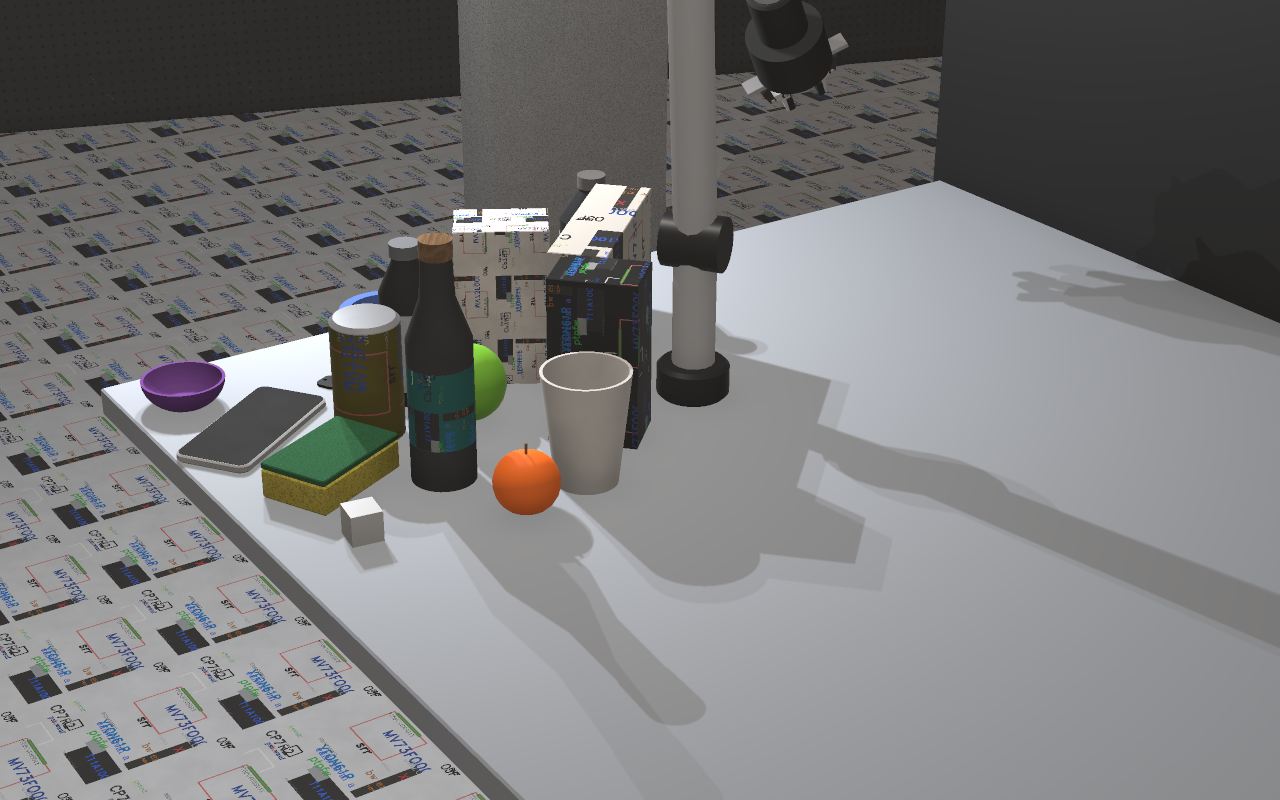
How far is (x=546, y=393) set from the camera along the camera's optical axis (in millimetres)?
1779

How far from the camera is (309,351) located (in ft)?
6.85

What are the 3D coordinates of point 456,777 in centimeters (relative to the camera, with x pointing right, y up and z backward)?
(-24.6, -50.6, -272.4)

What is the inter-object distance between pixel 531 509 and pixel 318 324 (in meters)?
2.40

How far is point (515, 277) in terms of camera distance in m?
1.97

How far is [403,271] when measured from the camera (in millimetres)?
1922

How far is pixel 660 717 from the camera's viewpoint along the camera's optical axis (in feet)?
4.94

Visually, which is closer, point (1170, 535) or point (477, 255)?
point (1170, 535)

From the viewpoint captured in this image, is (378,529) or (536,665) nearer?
(536,665)

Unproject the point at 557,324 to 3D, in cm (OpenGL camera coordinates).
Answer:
(-7.5, 6.9, -185.5)

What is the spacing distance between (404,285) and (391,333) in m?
0.09

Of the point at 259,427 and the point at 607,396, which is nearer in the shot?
the point at 607,396

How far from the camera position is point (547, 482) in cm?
175.4

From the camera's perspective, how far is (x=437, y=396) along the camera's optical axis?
1775mm

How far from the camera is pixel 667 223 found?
1.92 m

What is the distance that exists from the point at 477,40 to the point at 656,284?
1.06m

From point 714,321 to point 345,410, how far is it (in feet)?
1.20
